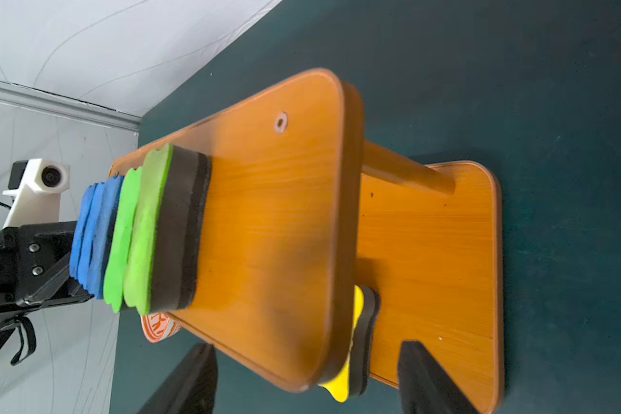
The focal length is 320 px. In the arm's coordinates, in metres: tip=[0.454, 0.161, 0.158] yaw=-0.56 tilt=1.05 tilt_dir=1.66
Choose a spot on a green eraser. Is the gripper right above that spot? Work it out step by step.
Green eraser: pixel (129, 193)
Where the gripper would land: (309, 371)
Gap right in the picture: about -0.094 m
Gap up in the picture: about 0.064 m
Picture right, in the arm's axes = (cos(yaw), sin(yaw)) = (cos(-0.56), sin(-0.56)) = (0.847, -0.531)
Picture up, in the arm's axes = (-sin(yaw), cos(yaw)) = (0.531, 0.847)
Move = gap right * picture right + gap up * picture up = -0.094 * (0.847, -0.531) + 0.064 * (0.531, 0.847) = (-0.046, 0.104) m
Target = tip + move = (0.454, 0.161) + (-0.046, 0.104) = (0.408, 0.265) m
Distance to move = sqrt((-0.046)^2 + 0.104^2) = 0.114 m
Lined up (within 0.02 m)? 0.114 >= 0.02, so no
